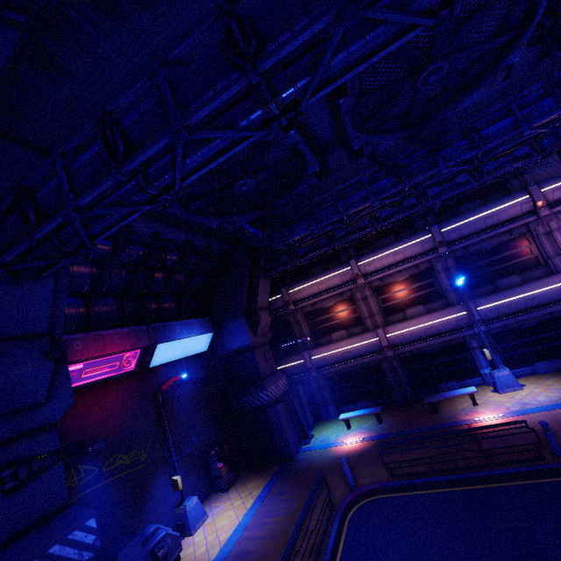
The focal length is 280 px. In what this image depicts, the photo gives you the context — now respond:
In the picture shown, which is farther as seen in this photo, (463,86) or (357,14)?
(463,86)

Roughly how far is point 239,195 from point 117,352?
8.09m

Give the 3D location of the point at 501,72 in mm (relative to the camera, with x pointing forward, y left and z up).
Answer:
(8141, -6423, 6042)

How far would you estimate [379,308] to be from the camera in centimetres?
1808

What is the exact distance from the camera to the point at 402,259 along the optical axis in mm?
17078

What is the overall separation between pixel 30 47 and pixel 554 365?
21861 mm

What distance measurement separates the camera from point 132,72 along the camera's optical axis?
19.9 feet

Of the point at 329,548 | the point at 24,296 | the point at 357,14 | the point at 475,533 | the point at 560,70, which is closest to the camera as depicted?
the point at 357,14

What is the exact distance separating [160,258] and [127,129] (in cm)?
906

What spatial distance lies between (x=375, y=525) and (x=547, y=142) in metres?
17.0

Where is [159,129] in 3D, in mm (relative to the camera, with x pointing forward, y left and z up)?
(4395, 1888, 2369)

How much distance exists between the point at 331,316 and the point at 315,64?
1706cm

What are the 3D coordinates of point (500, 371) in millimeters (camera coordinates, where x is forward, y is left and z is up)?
(14344, -11273, -4639)

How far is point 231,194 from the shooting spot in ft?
34.3

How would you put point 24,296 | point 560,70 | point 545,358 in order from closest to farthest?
point 24,296 → point 560,70 → point 545,358

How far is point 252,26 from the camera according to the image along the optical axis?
3.62 metres

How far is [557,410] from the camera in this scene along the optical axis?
36.7 feet

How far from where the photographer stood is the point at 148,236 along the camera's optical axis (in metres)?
12.1

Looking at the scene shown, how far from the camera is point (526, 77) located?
435 inches

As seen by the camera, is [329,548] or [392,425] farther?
[392,425]

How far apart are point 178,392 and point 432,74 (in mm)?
16391

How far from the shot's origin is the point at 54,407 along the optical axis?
23.6 feet
